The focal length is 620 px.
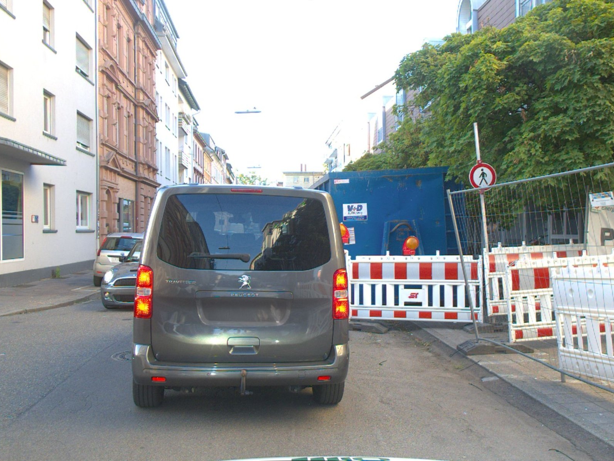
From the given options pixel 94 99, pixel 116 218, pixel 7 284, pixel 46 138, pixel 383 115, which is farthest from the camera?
pixel 383 115

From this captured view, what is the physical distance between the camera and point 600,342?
18.8ft

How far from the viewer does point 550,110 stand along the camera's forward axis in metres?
8.93

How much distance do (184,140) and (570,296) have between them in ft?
163

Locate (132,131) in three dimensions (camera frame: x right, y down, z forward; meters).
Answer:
(-9.04, -4.87, 32.00)

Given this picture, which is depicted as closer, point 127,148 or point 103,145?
point 103,145

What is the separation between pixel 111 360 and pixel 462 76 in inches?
271

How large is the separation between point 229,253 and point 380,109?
4965cm

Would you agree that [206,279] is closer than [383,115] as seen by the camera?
Yes

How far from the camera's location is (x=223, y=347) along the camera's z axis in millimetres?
4918

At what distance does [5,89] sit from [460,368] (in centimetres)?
1473

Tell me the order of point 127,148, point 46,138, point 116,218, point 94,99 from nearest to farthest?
point 46,138 → point 94,99 → point 116,218 → point 127,148

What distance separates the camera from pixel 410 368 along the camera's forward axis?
284 inches

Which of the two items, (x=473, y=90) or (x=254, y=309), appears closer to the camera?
(x=254, y=309)

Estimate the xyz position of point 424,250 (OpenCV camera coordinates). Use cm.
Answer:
(214, 35, 1135)

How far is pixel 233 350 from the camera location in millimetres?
4928

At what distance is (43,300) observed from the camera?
45.3ft

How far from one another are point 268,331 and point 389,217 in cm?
676

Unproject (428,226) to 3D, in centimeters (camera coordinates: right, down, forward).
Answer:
(225, -7, 1150)

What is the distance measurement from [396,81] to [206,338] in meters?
8.24

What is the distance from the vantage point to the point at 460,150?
11.8 meters

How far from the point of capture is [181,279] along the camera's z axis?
491cm

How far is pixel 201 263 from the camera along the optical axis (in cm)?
492
